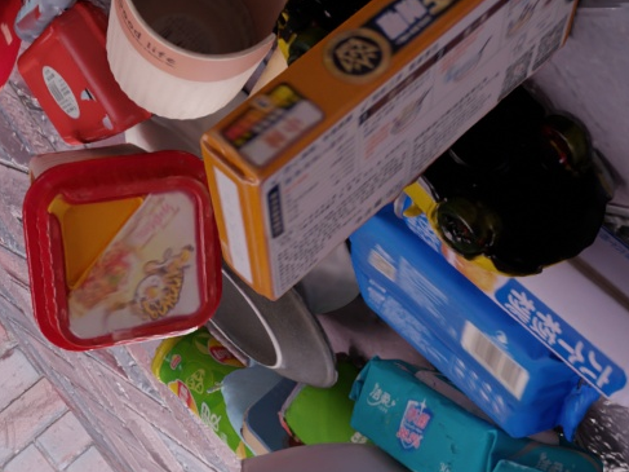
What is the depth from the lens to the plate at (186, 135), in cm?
78.6
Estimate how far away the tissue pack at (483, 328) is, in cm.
57.7
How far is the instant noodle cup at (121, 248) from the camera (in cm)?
73.5
